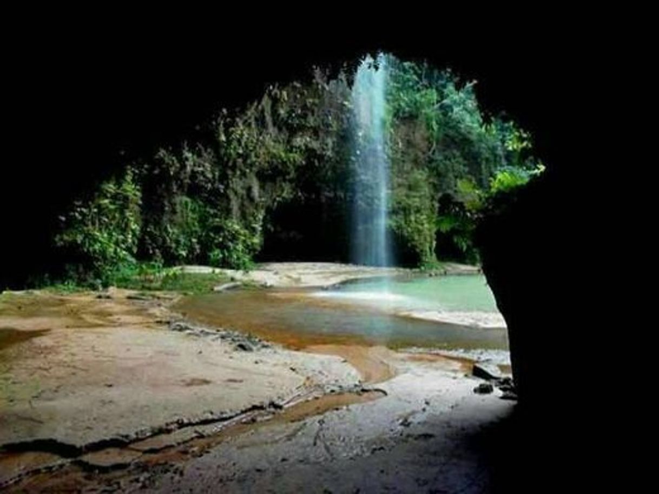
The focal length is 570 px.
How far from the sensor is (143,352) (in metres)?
6.99

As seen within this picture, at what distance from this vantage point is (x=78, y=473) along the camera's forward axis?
3.77 m

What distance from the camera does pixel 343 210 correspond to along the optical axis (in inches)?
1005

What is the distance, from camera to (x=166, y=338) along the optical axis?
26.3 feet

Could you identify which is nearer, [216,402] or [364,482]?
[364,482]

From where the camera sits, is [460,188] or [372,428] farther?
[460,188]

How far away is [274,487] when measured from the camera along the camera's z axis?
351cm

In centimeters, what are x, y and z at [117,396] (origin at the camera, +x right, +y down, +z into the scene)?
(-190, 134, 512)

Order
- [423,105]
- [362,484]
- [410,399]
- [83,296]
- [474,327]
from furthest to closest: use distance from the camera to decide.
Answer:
[423,105]
[83,296]
[474,327]
[410,399]
[362,484]

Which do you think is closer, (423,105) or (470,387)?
(470,387)

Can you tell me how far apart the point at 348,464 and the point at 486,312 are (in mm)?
8903

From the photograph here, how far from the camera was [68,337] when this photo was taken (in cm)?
768

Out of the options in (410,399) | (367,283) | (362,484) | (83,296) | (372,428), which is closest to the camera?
(362,484)

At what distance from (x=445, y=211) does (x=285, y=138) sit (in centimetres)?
1911

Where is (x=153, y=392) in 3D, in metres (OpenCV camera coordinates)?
(-1.64, 1.35, 5.33)

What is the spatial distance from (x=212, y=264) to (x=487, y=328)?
41.5 feet

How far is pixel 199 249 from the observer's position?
20469 mm

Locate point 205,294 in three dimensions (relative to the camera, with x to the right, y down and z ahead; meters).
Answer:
(-3.13, 1.21, 14.48)

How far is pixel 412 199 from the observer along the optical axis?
2669cm

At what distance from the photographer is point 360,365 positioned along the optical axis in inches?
279

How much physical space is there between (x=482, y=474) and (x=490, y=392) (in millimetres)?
2123

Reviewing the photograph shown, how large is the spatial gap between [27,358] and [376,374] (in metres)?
3.95

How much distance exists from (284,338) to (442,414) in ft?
14.0
